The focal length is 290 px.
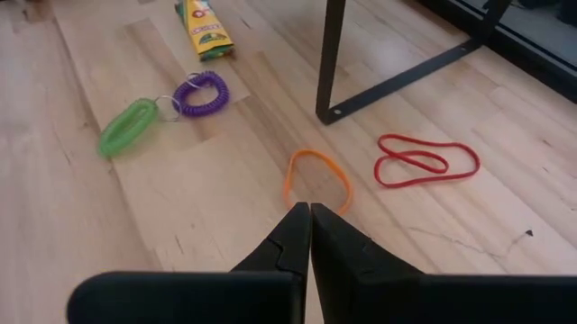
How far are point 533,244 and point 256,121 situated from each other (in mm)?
232

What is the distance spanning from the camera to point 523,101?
10.85 inches

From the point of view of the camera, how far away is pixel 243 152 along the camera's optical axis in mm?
245

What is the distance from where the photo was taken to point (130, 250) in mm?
203

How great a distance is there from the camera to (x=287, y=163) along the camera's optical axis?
0.240 m

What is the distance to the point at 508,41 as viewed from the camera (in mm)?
297

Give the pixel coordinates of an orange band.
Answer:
(315,178)

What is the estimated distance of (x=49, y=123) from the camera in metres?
0.262

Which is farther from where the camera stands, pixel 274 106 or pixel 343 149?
pixel 274 106

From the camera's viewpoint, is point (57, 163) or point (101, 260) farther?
point (57, 163)

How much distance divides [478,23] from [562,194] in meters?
0.195

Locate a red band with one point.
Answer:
[424, 160]

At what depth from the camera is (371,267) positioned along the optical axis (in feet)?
0.198

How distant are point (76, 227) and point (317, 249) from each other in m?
0.207

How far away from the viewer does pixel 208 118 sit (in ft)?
0.868

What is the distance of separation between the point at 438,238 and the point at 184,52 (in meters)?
0.297

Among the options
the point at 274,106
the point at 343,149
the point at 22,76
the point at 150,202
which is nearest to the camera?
the point at 150,202

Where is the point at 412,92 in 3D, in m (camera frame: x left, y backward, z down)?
(-0.123, -0.281, -0.069)

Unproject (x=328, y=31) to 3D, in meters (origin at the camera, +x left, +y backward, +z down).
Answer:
(-0.027, -0.185, -0.085)
